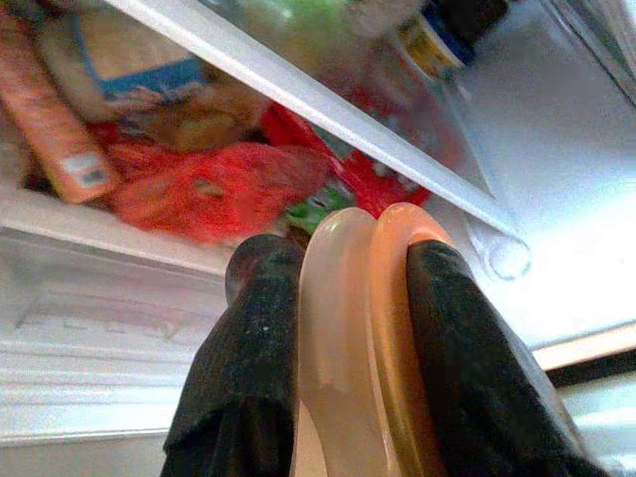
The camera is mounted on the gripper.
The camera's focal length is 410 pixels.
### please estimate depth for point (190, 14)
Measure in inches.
7.4

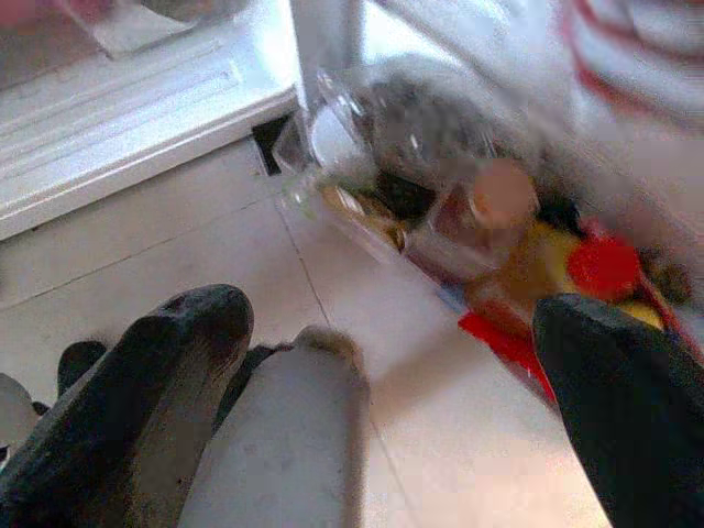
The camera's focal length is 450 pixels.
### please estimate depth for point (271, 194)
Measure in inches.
24.3

